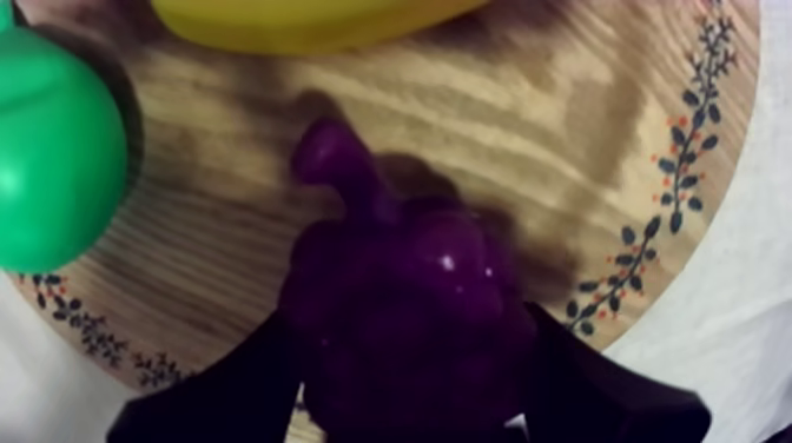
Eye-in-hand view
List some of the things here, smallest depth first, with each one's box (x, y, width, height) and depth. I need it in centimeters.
1. green toy fruit: [0, 0, 127, 272], 9.0 cm
2. round wooden board: [14, 0, 745, 390], 14.0 cm

